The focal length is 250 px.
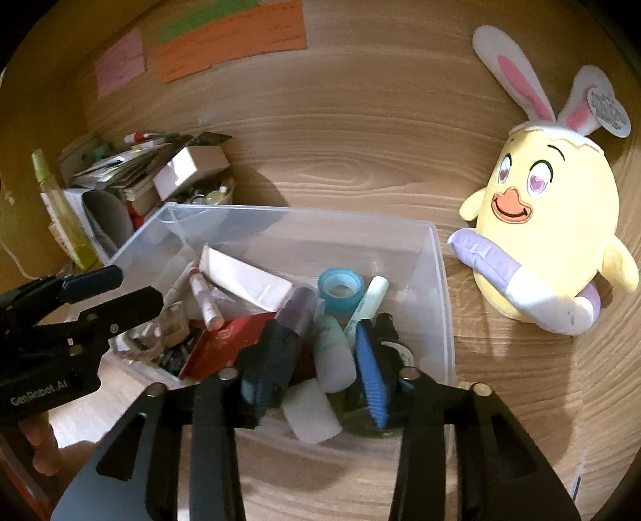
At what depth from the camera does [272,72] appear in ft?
0.672

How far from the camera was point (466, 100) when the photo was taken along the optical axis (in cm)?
17.4

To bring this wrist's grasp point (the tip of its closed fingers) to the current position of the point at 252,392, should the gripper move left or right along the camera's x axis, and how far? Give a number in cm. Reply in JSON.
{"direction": "left", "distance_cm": 2.2}

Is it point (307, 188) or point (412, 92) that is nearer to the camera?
point (412, 92)

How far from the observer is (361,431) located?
0.355 ft

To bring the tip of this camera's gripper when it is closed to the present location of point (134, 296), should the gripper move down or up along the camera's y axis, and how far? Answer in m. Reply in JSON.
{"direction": "up", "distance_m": 0.020}

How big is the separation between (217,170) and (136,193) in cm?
10.9

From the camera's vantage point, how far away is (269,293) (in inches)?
8.03

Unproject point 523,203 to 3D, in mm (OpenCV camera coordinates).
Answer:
(150, -45, 128)

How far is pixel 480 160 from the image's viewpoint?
0.694 feet

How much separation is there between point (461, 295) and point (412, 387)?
0.177 metres

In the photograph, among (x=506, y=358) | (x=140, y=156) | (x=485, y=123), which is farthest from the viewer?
(x=140, y=156)

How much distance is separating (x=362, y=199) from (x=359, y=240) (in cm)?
11.4

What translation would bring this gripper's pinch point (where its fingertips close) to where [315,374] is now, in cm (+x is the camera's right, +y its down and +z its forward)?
(-0.1, 2.7, 0.7)

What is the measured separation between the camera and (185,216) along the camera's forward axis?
223 millimetres

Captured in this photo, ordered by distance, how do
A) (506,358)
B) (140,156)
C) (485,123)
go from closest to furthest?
(506,358) < (485,123) < (140,156)

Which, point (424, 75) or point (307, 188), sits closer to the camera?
point (424, 75)

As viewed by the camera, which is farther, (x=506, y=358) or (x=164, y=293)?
(x=164, y=293)

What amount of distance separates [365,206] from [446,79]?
0.183 metres

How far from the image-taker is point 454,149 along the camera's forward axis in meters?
0.215

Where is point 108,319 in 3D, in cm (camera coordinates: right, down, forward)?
(-10.5, 2.7, 9.1)

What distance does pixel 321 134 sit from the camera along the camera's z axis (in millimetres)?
247

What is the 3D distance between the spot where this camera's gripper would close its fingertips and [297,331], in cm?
1.8

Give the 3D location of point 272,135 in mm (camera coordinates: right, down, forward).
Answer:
(-51, -154, 260)

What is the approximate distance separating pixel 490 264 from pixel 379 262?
9.4 cm

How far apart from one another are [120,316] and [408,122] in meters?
0.288

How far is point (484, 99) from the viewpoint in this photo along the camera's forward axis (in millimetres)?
165
